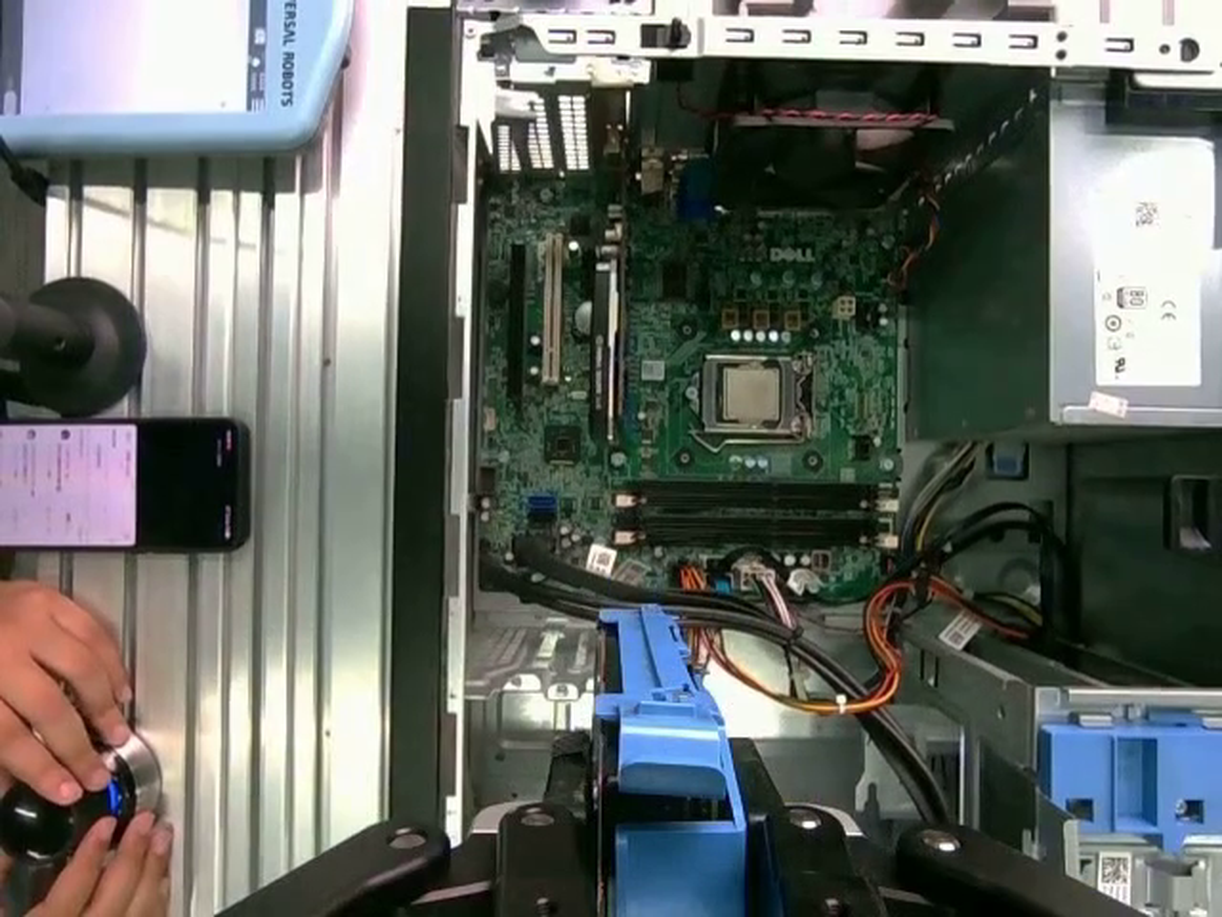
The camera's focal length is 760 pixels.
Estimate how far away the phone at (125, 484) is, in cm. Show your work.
Physical span ≈ 7.6 cm
Edges: (125, 421), (125, 549)
Apparent span = 549 - 421 = 128 px
Distance from the camera = focal length · physical span / apparent span = 760 · 7.6 / 128 = 45.1 cm
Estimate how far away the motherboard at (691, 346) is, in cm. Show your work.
Physical span ≈ 20.3 cm
Edges: (680, 560), (699, 212)
Apparent span = √((699 - 680)² + (560 - 212)²) = 349 px
Distance from the camera = focal length · physical span / apparent span = 760 · 20.3 / 349 = 44.2 cm
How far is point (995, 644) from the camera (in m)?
0.407
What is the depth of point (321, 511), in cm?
45.7
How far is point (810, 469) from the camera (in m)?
0.438
